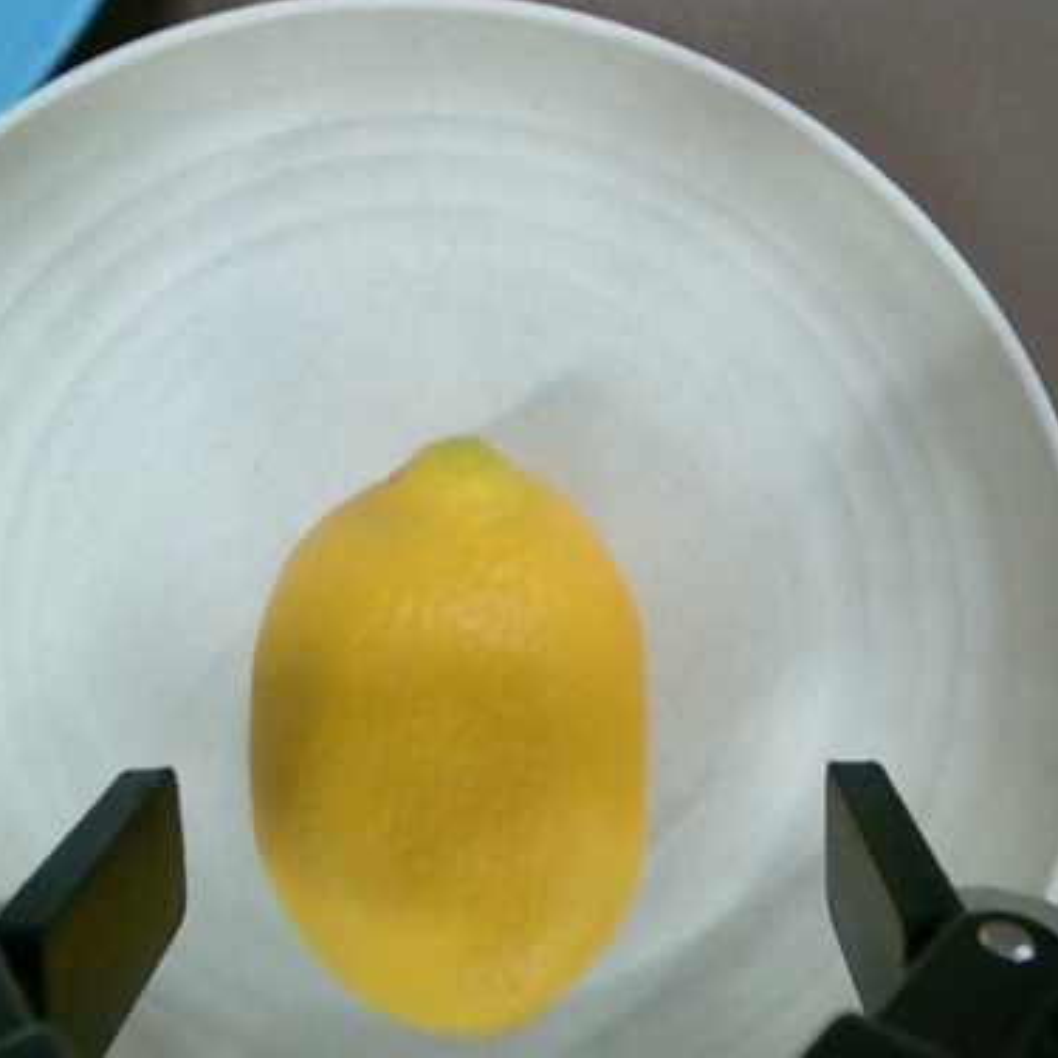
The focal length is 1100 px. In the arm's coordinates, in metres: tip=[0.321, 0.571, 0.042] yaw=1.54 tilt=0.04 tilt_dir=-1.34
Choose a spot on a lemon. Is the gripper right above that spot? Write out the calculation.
Lemon: pixel (452, 734)
Going straight down, the gripper lands at: (505, 782)
Offset right in the image ≈ -0.006 m
Offset up in the image ≈ 0.013 m
Image right, in the arm's axes = (cos(yaw), sin(yaw)) = (cos(1.54), sin(1.54)) = (0.031, 1.000)
Image up, in the arm's axes = (-sin(yaw), cos(yaw)) = (-1.000, 0.031)
Move = offset right × image right + offset up × image up = -0.006 × (0.031, 1.000) + 0.013 × (-1.000, 0.031) = (-0.013, -0.006) m
Goal = tip + move = (0.321, 0.571) + (-0.013, -0.006) = (0.308, 0.565) m
Distance to move = √((-0.013)² + (-0.006)²) = 0.014 m
Lined up (within 0.02 m)? 0.014 < 0.02, so yes
